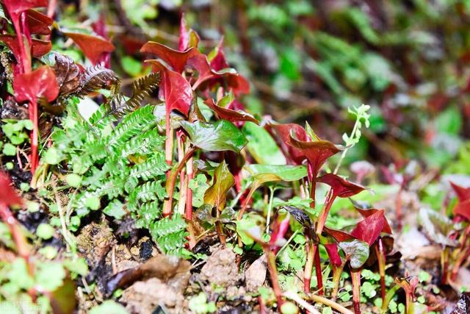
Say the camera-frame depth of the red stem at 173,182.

Roughly 0.372 metres.

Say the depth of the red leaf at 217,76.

Roughly 0.417 metres.

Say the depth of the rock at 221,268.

Roughly 0.368 metres.

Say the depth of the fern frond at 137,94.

Roughly 0.382 metres.

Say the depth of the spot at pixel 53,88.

Roughly 0.357 metres.

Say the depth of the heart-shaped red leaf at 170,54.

Roughly 0.388 metres.

